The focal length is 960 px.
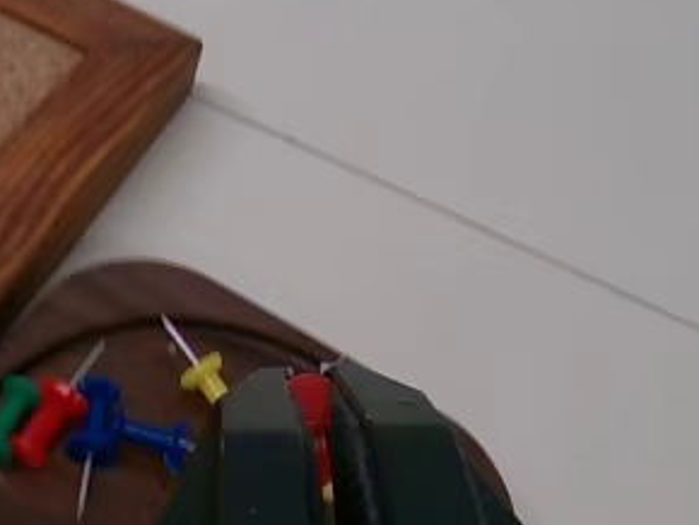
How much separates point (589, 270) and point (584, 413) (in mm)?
41

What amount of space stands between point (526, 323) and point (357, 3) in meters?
0.10

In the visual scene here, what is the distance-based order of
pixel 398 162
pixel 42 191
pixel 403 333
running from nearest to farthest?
pixel 42 191
pixel 403 333
pixel 398 162

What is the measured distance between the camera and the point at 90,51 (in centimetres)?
18.9

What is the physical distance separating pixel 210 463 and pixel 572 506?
0.12m

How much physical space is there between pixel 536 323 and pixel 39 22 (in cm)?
12.2

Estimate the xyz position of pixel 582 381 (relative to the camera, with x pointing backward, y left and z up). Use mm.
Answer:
(-204, -48, -25)

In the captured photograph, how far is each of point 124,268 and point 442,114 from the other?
10.8cm

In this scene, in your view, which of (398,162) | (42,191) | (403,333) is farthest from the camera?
(398,162)

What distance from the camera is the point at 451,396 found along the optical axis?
0.19 metres

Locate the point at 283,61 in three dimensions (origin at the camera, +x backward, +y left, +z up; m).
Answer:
(-0.232, 0.016, 0.048)

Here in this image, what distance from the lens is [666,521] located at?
0.19 m

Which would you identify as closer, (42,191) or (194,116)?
(42,191)

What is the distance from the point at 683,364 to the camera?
0.22m

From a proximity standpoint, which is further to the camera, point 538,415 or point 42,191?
point 538,415

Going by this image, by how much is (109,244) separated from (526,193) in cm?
10.5

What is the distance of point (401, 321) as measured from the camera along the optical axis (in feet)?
0.64

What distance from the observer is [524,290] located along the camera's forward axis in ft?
0.70

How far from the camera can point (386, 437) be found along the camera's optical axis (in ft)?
0.25

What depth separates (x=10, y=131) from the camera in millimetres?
173

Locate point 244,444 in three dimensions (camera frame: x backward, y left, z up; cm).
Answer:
(-7.5, 0.8, -1.5)

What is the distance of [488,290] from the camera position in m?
0.21
